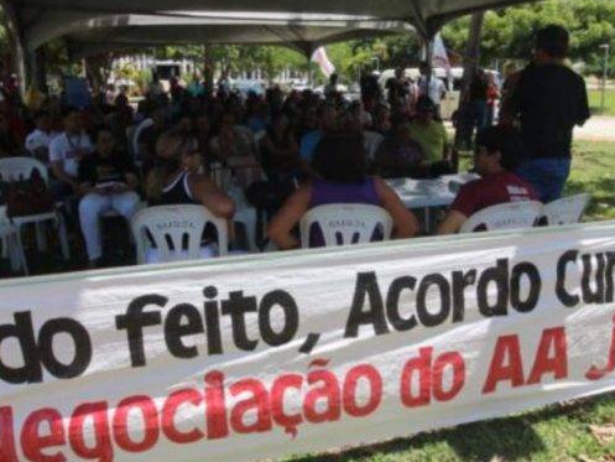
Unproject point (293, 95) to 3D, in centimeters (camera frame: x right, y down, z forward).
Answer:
(-24, -240, 1082)

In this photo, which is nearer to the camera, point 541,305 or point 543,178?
point 541,305

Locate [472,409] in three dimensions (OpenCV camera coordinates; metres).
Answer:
(0.78, 0.84, 3.00)

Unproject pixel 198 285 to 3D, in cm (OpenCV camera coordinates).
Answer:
(-43, 21, 248)

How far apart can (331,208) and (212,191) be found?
2.99 feet

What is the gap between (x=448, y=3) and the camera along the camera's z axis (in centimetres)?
952

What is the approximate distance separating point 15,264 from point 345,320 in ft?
13.3

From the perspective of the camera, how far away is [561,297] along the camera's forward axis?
296cm

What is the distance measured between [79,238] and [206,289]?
4.58m

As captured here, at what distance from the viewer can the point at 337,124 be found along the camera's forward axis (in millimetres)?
4758

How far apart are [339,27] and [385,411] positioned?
12.1 m

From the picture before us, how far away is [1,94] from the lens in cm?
821

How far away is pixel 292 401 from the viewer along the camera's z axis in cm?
272

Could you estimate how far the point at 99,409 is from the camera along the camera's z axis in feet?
8.26

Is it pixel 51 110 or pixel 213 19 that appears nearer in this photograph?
pixel 51 110

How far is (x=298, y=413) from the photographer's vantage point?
108 inches

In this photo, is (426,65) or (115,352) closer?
(115,352)

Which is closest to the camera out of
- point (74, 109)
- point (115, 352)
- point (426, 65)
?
point (115, 352)

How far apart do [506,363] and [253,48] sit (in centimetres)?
4932

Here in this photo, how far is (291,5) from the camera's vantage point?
9.91m

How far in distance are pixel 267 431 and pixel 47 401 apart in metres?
0.91

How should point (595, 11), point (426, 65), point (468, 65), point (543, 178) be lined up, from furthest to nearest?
point (595, 11) → point (468, 65) → point (426, 65) → point (543, 178)

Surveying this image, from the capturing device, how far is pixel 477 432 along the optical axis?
3084 mm
